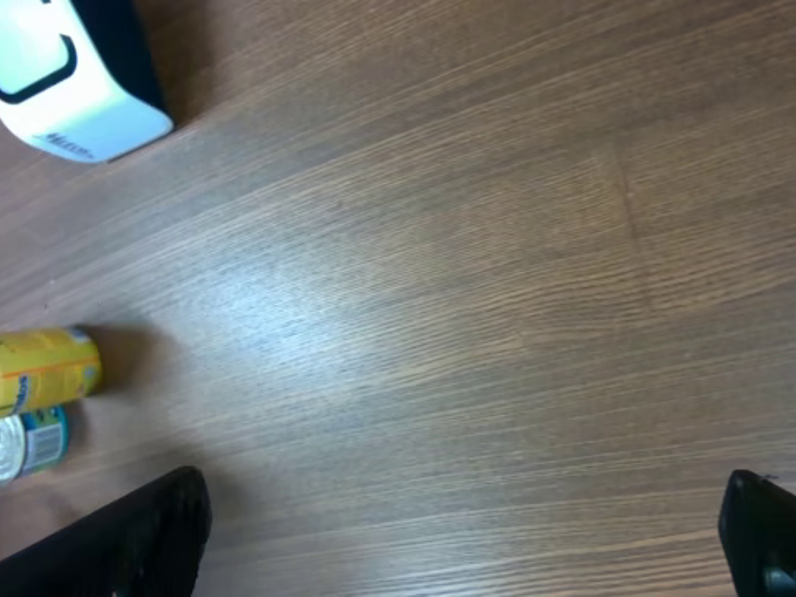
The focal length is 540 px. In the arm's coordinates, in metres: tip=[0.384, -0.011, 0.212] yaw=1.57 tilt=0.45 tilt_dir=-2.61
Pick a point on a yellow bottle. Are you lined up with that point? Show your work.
Yellow bottle: pixel (10, 373)
Spot straight below the gripper: (560, 341)
Offset right in the picture ≈ -0.343 m
Offset up in the picture ≈ -0.025 m
Picture right, in the arm's axes = (cos(yaw), sin(yaw)) = (cos(1.57), sin(1.57)) = (0.001, 1.000)
Picture up, in the arm's axes = (-sin(yaw), cos(yaw)) = (-1.000, 0.001)
Move = offset right · picture right + offset up · picture up = -0.343 · (0.001, 1.000) + (-0.025) · (-1.000, 0.001) = (0.025, -0.343) m
Goal = tip + move = (0.384, -0.011) + (0.025, -0.343) = (0.409, -0.354) m
Length of the move = √(0.025² + (-0.343)²) = 0.344 m
Lined up (within 0.02 m)? 0.344 ≥ 0.02, so no
